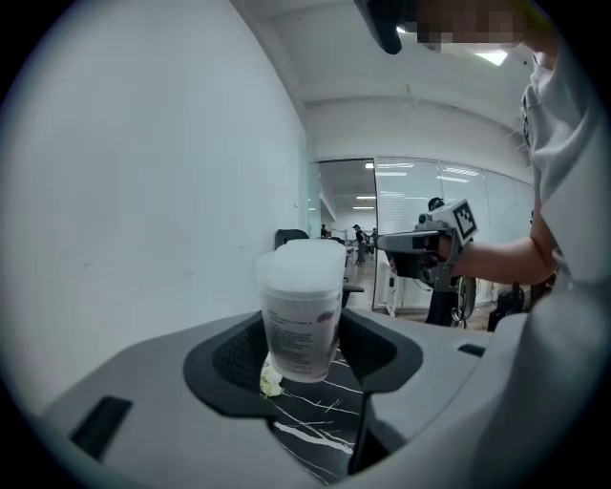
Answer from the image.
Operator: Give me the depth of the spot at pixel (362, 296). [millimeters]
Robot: 2546 mm
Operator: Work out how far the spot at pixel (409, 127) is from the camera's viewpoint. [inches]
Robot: 68.4 in
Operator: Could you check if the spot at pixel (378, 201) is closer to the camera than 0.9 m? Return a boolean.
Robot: false
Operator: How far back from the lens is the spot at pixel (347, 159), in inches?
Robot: 82.0 in
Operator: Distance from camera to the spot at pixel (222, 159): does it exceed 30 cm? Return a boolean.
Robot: true
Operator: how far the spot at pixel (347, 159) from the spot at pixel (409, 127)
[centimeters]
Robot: 128.9 cm
